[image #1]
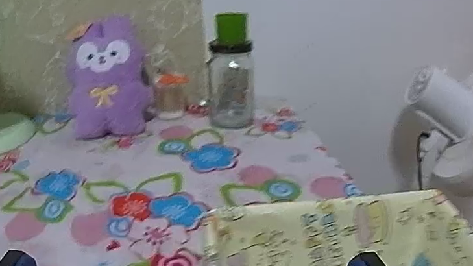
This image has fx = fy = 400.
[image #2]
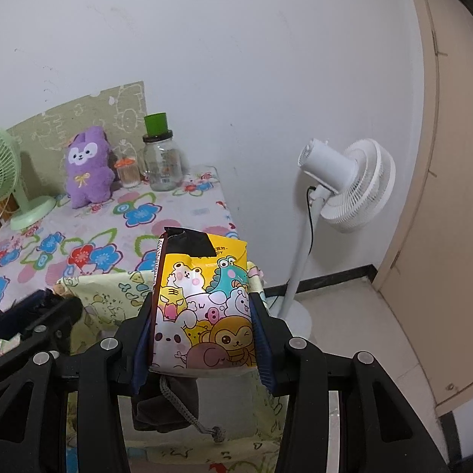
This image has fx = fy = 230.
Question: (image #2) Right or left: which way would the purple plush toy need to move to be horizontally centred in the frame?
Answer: right

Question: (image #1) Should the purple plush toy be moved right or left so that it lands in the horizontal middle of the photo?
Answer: right

